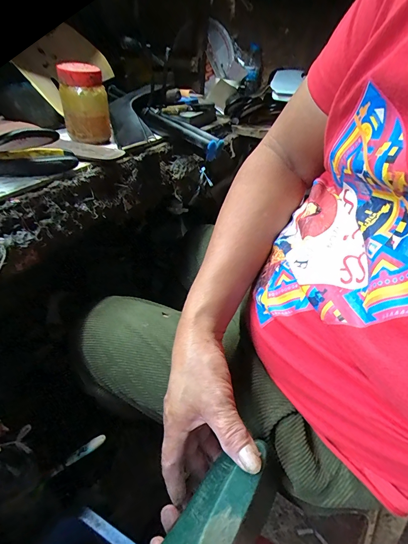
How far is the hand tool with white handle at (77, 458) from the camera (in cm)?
47.5
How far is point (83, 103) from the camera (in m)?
0.488
